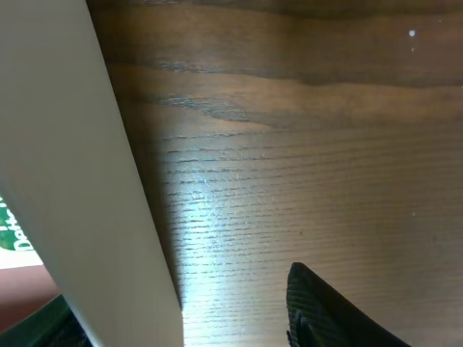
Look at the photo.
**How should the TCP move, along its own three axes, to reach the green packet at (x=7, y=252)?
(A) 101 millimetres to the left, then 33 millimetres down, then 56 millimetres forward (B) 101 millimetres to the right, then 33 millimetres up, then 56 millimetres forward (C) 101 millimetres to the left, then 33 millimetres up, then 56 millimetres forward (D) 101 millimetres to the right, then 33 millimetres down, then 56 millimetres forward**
A

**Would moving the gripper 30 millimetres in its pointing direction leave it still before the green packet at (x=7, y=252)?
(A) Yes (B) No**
A

